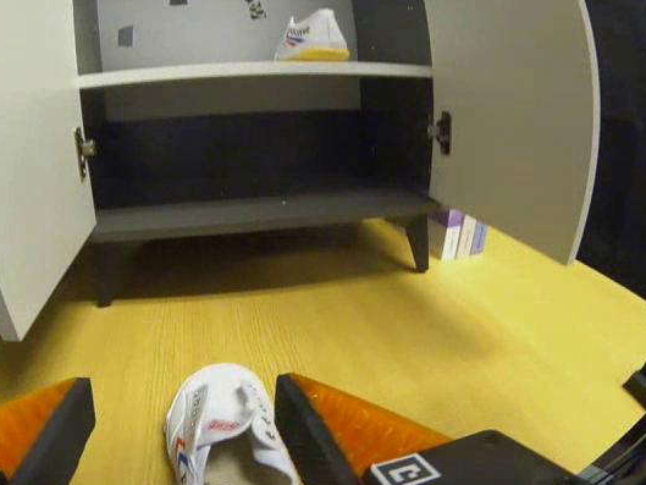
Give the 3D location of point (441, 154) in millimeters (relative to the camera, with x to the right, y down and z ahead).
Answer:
(167, -124, 501)

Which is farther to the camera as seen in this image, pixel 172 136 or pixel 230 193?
pixel 172 136

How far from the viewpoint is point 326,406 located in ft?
0.43

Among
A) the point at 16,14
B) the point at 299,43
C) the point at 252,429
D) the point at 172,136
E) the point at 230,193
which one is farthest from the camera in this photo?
the point at 172,136

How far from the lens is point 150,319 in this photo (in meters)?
0.45

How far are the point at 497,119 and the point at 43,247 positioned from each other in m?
0.47

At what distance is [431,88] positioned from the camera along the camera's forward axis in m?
0.49

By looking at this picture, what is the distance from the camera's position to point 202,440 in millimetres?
259

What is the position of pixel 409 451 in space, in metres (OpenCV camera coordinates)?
(0.032, 0.069, 0.100)

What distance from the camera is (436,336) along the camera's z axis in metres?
0.47

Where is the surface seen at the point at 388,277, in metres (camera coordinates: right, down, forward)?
(0.104, 0.062, 0.598)

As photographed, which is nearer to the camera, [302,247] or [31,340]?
[31,340]

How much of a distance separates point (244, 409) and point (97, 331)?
0.24 m

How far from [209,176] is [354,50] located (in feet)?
1.32

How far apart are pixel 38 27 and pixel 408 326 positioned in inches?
21.52

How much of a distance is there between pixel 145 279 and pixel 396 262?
400mm

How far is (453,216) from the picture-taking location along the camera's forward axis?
2.038 feet

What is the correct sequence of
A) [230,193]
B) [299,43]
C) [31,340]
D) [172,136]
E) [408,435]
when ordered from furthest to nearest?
[172,136]
[230,193]
[299,43]
[31,340]
[408,435]

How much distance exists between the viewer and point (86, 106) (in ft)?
1.26

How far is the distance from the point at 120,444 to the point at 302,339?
242mm

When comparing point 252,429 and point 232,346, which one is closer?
point 252,429

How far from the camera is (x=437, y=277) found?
604 millimetres

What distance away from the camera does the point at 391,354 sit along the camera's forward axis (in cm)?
43.9
